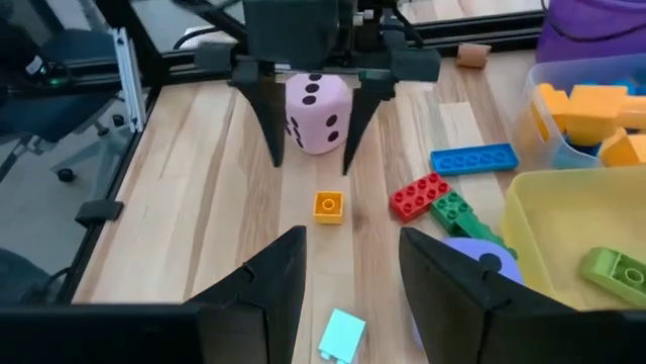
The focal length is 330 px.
Would the small yellow block seen at x=328, y=200 be too wide for fingers opened to 6cm? True or false?
false

What should the robot do to move the small yellow block seen at x=328, y=200 to where the blue block seen at x=471, y=160 is? Give the distances along the camera's left/right, up/down and forward/back. [cm] Positive means right and down and forward.
[17.6, -4.8, 2.5]

Pretend the robot grabs the red block seen at x=411, y=200 and brings it to the green block seen at x=609, y=268. Does the gripper carry it left or right in the frame?
right

Which side of the image would the green block seen at x=609, y=268 move toward on its way to the pink die, the left or the right?
left

